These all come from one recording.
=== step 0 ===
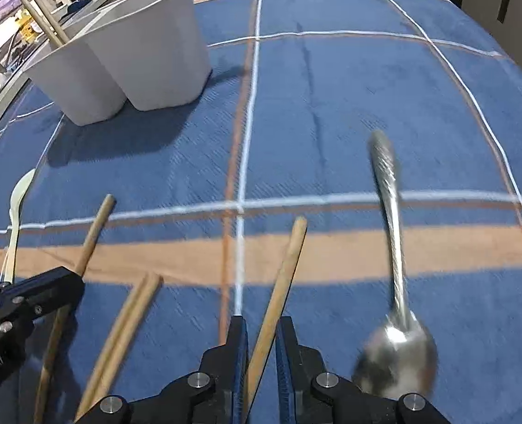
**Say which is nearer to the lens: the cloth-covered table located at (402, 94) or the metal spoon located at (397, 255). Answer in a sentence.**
Between the cloth-covered table located at (402, 94) and the metal spoon located at (397, 255), the lens is nearest to the metal spoon.

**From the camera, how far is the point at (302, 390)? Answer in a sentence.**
The camera is separated from the point at (302, 390) by 6.9 cm.

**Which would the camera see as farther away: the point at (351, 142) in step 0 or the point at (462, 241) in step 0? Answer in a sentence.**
Comparing the point at (462, 241) in step 0 and the point at (351, 142) in step 0, the more distant object is the point at (351, 142) in step 0.

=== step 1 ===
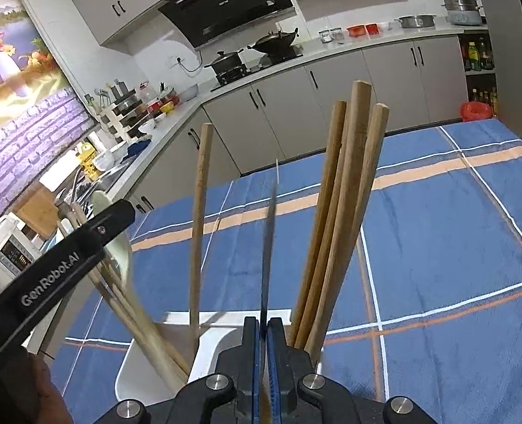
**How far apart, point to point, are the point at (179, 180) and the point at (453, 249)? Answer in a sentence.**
The real-world distance between the point at (179, 180) and the point at (453, 249) is approximately 139.1 cm.

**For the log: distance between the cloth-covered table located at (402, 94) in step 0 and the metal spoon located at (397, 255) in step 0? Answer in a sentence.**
Measured point to point, the cloth-covered table located at (402, 94) in step 0 and the metal spoon located at (397, 255) in step 0 are 13.2 cm apart.

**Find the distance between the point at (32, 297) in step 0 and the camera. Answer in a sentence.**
The point at (32, 297) in step 0 is at a depth of 11.0 cm.

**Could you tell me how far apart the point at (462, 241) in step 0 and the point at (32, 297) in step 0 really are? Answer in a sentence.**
The point at (462, 241) in step 0 and the point at (32, 297) in step 0 sit about 23.3 cm from each other.

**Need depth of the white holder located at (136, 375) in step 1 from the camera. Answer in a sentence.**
As far as I can tell, the white holder located at (136, 375) in step 1 is 18.2 cm from the camera.

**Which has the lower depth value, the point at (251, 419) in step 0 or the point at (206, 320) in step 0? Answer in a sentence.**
In the depth comparison of the point at (251, 419) in step 0 and the point at (206, 320) in step 0, the closer one is the point at (251, 419) in step 0.

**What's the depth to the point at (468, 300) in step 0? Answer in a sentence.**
Looking through the camera, the point at (468, 300) in step 0 is about 11.1 cm away.

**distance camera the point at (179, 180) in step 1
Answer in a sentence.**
The point at (179, 180) in step 1 is at a depth of 146.7 cm.

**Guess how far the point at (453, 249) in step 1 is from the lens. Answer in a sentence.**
The image puts the point at (453, 249) in step 1 at a depth of 24.1 cm.

